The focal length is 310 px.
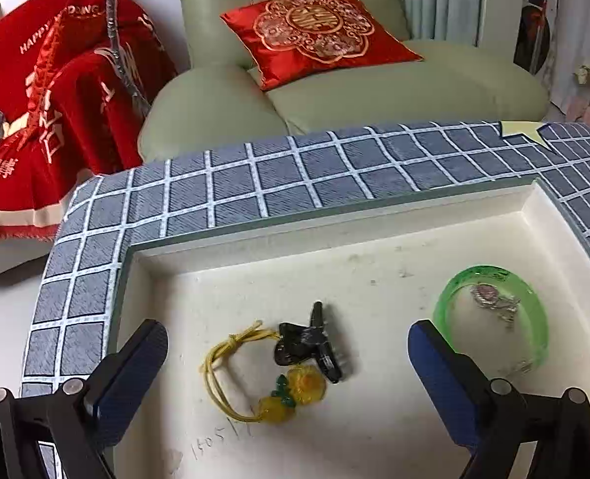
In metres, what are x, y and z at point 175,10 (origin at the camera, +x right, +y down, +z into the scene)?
(-0.516, -1.002, 0.977)

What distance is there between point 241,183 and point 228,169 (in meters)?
0.024

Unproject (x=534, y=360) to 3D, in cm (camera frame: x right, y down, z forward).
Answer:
(14.0, 7.0, 12.6)

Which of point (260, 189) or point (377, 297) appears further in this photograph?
point (260, 189)

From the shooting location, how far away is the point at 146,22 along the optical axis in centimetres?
89.1

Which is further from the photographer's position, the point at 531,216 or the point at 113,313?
the point at 531,216

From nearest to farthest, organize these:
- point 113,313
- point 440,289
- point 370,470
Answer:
point 370,470, point 113,313, point 440,289

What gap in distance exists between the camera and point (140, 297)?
160mm

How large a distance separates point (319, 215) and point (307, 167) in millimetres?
97

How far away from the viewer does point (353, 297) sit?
0.547ft

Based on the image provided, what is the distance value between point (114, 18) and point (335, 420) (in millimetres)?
715

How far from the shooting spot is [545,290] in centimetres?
15.4

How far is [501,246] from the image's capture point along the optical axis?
0.180 meters

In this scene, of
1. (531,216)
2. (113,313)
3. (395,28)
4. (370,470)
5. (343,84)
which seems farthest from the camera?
(395,28)

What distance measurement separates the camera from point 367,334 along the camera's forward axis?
15.2cm

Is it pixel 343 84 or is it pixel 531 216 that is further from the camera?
pixel 343 84

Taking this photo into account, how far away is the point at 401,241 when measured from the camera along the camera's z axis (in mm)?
188

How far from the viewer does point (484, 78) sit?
0.563 m

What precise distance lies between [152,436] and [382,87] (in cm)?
63.7

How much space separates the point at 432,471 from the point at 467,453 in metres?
0.020

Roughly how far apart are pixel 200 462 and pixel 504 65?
3.192ft

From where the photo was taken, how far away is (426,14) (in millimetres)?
825

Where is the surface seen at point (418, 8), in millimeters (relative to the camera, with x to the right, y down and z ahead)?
(474, -869, 835)
